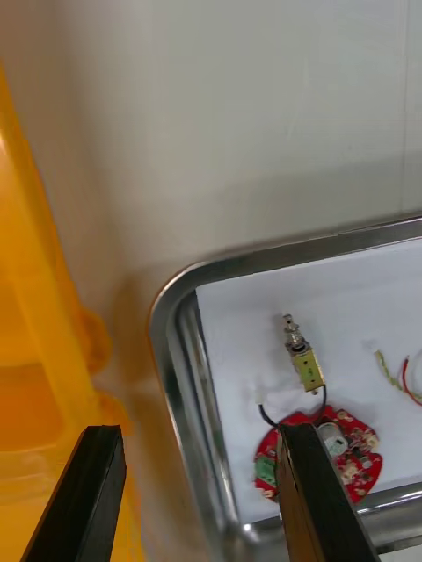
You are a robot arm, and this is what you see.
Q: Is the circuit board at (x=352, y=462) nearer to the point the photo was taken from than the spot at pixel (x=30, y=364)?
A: no
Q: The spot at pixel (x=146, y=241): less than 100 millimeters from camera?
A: no
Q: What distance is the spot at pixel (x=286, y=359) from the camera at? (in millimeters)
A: about 227 millimeters
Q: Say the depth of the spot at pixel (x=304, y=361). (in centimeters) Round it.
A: about 21 centimeters
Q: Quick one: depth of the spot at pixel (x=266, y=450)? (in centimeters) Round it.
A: about 25 centimeters
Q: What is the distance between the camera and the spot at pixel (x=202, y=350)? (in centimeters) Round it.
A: about 22 centimeters
